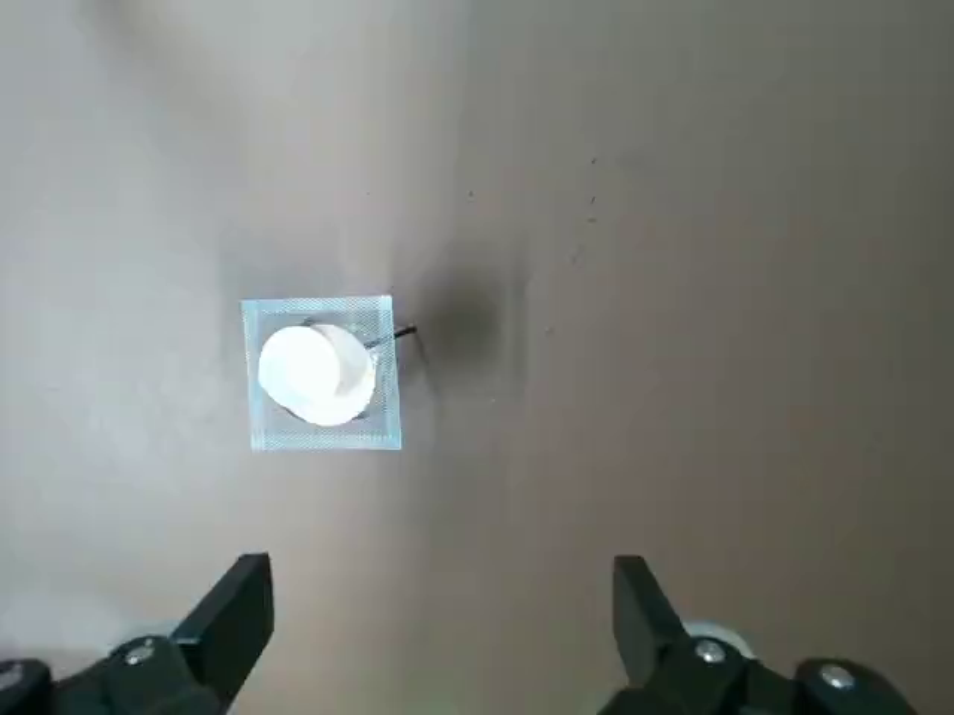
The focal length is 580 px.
If I'm looking through this camera, how far away is the crucible (cm)? Answer: 45.1 centimetres
How much is the width of the crucible (cm)? Answer: 9.1 centimetres
